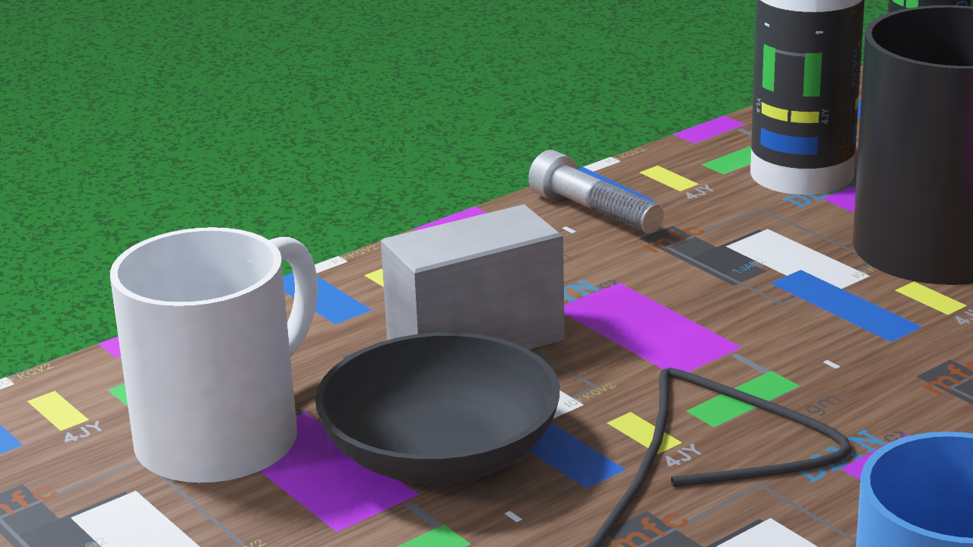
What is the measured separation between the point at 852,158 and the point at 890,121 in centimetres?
12.2

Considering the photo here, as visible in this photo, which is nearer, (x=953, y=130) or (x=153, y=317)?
(x=153, y=317)

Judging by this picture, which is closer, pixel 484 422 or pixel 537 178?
pixel 484 422

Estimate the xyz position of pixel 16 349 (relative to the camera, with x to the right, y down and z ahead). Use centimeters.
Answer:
(-53.3, 8.7, 220.1)

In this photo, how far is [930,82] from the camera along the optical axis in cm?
88.3

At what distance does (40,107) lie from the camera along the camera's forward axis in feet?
9.330

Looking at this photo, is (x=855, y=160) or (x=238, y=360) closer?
(x=238, y=360)

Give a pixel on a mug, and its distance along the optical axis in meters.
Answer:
(211, 349), 0.768 meters

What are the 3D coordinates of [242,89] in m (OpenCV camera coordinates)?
(-0.362, -0.274, 2.881)

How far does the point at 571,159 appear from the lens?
1019mm

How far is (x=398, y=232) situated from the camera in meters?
2.437

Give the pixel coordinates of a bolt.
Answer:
(591,192)

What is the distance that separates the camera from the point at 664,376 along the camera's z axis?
0.851m

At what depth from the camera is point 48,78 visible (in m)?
2.946

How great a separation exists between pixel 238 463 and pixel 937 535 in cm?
30.4

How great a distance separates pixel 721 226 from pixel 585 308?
111 mm

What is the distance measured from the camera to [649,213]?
96.8 cm

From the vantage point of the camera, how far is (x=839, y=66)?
3.246 ft

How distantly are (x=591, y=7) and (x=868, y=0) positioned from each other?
0.446m
